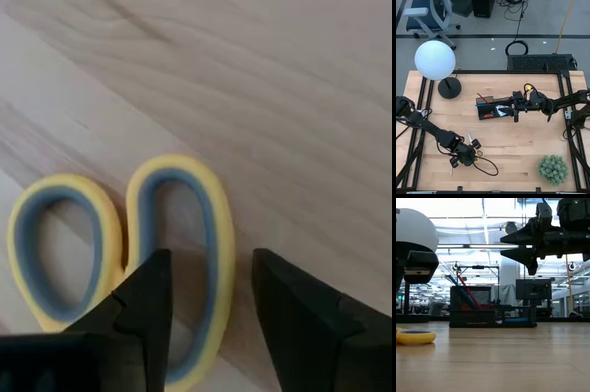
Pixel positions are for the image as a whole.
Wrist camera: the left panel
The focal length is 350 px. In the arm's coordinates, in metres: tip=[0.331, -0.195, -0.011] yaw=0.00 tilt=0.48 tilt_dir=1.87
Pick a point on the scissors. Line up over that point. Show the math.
Scissors: at (135, 231)
Going straight down, the gripper lands at: (212, 261)
Offset right in the image ≈ -0.021 m
Offset up in the image ≈ 0.009 m
Image right, in the arm's axes = (cos(yaw), sin(yaw)) = (cos(0.00), sin(0.00)) = (1.000, 0.000)
Image up, in the arm's axes = (-sin(yaw), cos(yaw)) = (0.000, 1.000)
Move = offset right × image right + offset up × image up = -0.021 × (1.000, 0.000) + 0.009 × (0.000, 1.000) = (-0.021, 0.009) m
Target = tip + move = (0.331, -0.195) + (-0.021, 0.009) = (0.310, -0.186) m
Length of the move = √((-0.021)² + 0.009²) = 0.023 m
Lined up to begin with (within 0.02 m)? 0.023 ≥ 0.02, so no
